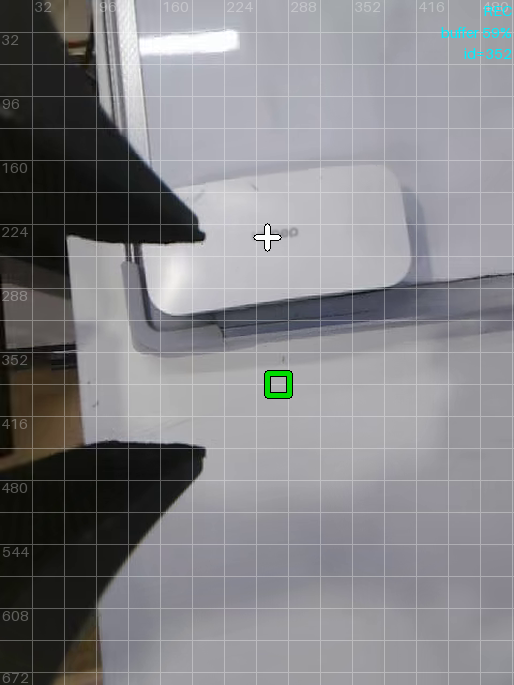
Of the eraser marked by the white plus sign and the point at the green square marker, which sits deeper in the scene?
The point at the green square marker
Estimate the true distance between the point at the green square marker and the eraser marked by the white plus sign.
~3.3 inches
